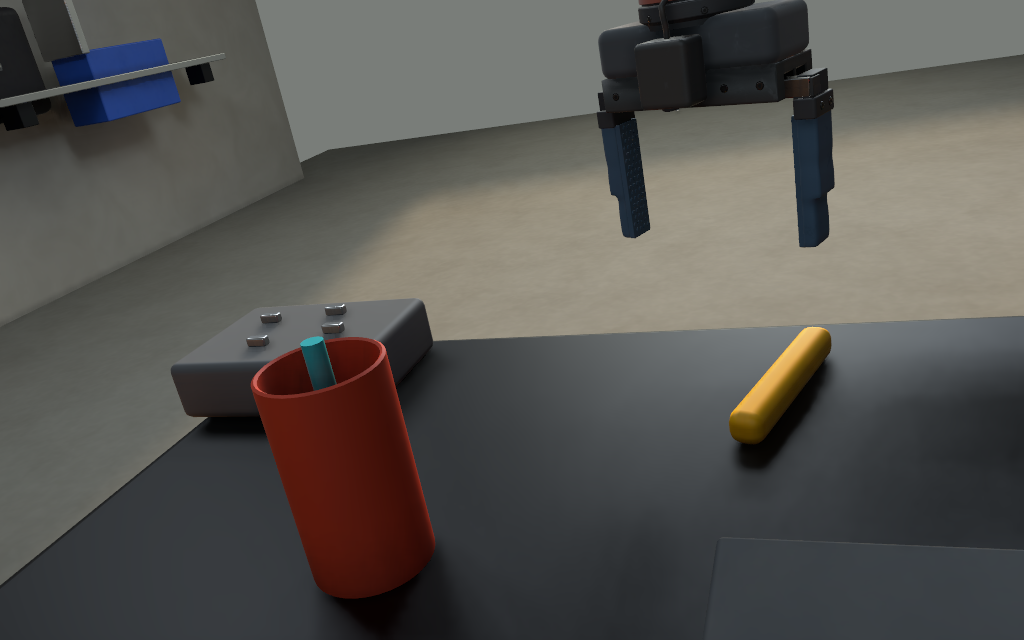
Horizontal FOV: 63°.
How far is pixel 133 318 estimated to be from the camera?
4.265m

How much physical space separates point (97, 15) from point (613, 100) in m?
5.786

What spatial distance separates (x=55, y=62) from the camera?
4818mm

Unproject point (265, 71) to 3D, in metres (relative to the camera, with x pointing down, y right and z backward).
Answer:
(-2.041, -2.025, -6.913)

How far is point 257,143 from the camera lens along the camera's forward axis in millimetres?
6770

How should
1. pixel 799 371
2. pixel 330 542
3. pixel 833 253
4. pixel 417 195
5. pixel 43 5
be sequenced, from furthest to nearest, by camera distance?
1. pixel 417 195
2. pixel 43 5
3. pixel 833 253
4. pixel 799 371
5. pixel 330 542

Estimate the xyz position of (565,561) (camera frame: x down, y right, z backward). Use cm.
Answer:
(12.7, 2.8, -44.1)

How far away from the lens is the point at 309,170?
25.254 ft

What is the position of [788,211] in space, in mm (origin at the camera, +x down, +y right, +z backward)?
(-506, 1290, -3926)

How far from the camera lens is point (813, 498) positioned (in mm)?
452

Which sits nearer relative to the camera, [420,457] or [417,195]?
[420,457]

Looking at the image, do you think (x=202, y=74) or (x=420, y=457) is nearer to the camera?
(x=420, y=457)

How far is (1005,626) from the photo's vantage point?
0.181 metres

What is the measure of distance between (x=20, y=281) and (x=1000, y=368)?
5187mm

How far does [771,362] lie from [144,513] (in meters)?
0.448

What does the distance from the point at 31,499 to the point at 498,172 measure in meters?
4.021

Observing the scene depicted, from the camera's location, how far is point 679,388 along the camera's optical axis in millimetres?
595

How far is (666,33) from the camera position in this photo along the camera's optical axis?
1.489 ft

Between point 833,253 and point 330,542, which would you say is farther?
point 833,253

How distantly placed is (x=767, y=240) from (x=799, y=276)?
0.478m

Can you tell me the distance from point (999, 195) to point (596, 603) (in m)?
3.843

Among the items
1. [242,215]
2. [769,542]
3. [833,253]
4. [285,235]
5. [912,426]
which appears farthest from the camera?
[242,215]

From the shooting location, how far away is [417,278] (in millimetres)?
4014
